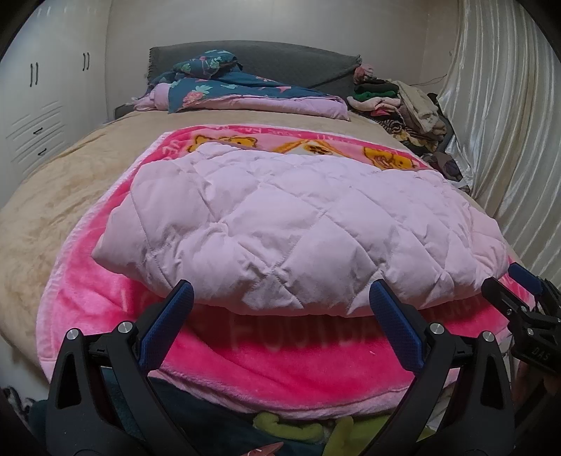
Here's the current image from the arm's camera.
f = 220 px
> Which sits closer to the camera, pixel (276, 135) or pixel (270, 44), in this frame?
Looks like pixel (276, 135).
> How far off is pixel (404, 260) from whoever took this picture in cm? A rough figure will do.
Maybe 19 centimetres.
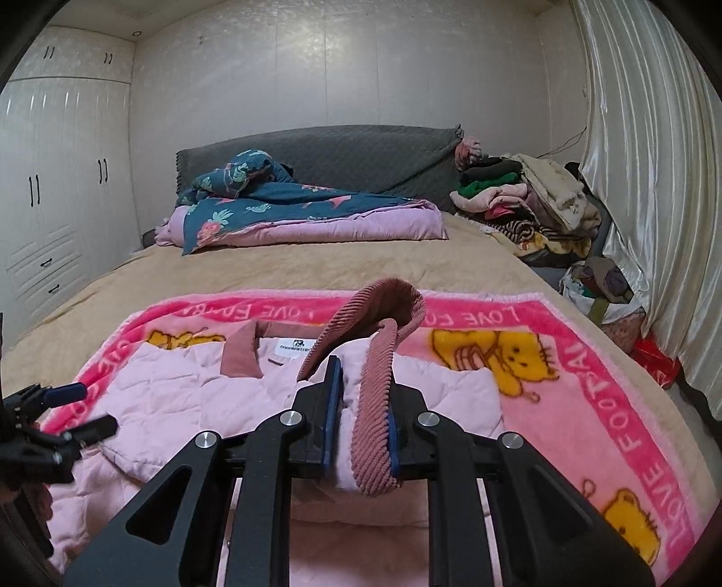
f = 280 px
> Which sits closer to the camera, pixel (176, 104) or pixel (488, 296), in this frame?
Looks like pixel (488, 296).
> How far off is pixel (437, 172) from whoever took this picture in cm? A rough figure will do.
Maybe 171 centimetres.
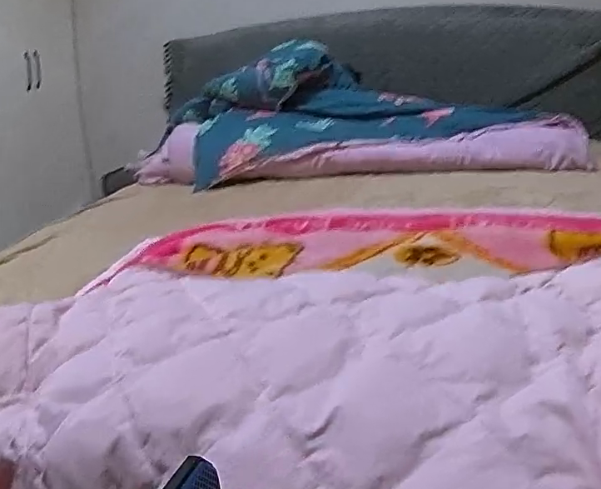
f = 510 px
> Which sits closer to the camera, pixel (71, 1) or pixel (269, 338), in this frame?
Looks like pixel (269, 338).
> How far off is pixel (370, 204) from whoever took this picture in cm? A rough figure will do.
Maybe 112 centimetres.
